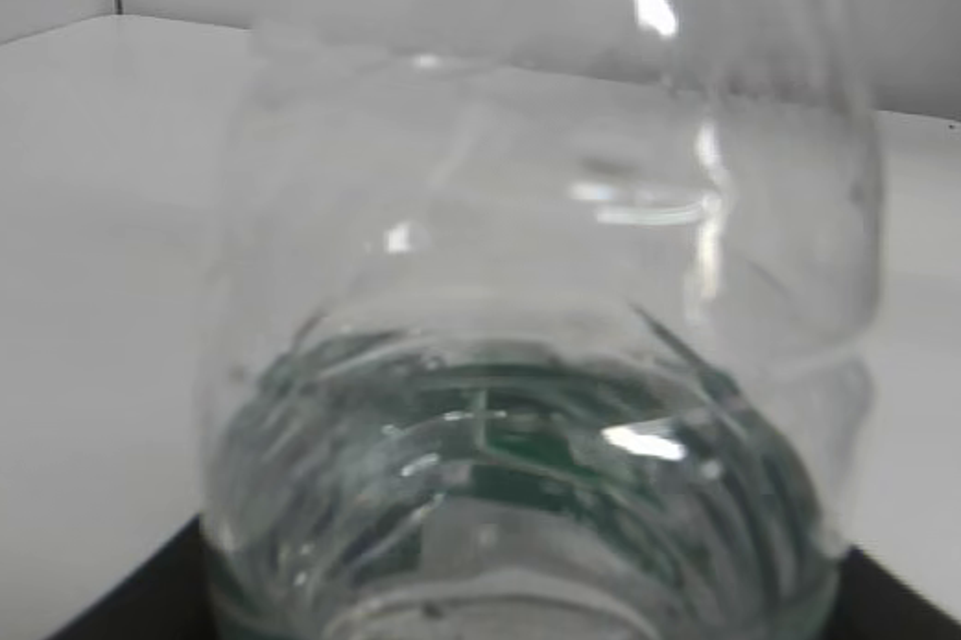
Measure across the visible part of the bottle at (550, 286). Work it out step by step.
Real size: about 23.2 cm
Edges: (213, 286), (877, 286)
Size in the image = 877 - 213 = 664 px
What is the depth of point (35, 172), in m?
0.368
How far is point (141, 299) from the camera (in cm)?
28.4
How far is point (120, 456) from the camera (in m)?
0.218
